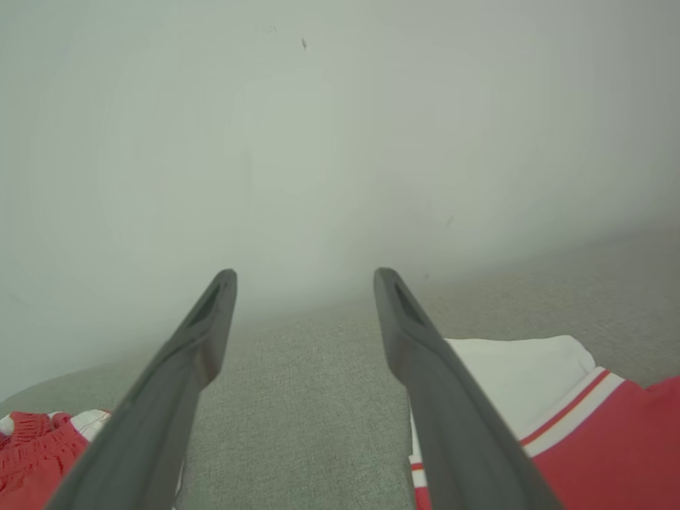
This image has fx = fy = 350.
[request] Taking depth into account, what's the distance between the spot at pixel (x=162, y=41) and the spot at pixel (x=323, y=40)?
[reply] 15.7 centimeters.
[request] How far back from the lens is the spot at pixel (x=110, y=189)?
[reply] 34.9 centimeters.
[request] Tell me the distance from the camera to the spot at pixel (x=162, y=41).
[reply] 31.1 centimeters.
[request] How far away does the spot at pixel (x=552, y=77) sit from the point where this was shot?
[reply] 45.1 centimeters.
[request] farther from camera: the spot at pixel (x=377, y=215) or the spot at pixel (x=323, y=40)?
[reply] The spot at pixel (x=377, y=215).
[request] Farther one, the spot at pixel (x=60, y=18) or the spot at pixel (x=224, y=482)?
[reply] The spot at pixel (x=60, y=18).
